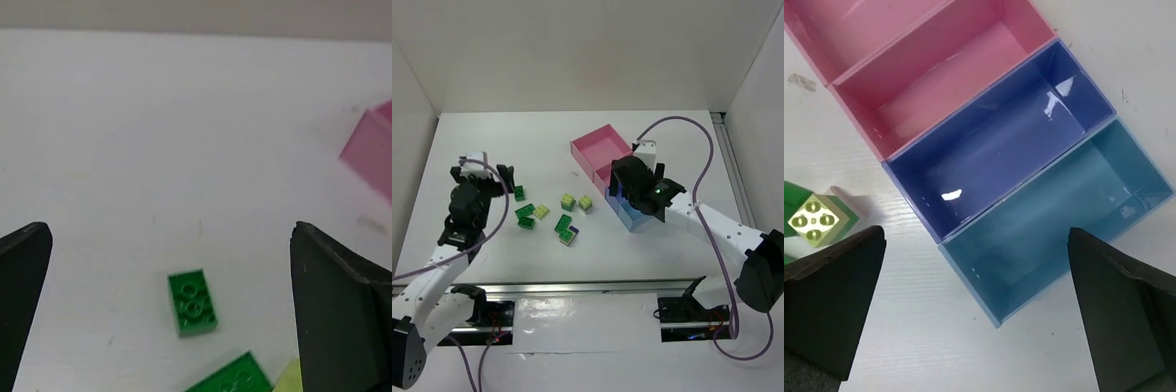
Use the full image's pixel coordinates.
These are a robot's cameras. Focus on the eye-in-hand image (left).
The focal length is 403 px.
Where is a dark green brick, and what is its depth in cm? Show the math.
Pixel: (193, 302)
Edge pixels: (186, 271), (199, 334)
Size in the image = sqrt((199 - 186)^2 + (334 - 271)^2) = 64 px
Physical size: about 5.0 cm
Distance from the camera = focal length * physical size / size in the image = 403 * 5.0 / 64 = 31.5 cm
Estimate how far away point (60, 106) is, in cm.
45.6
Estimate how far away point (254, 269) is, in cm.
35.4
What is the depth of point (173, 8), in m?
0.555
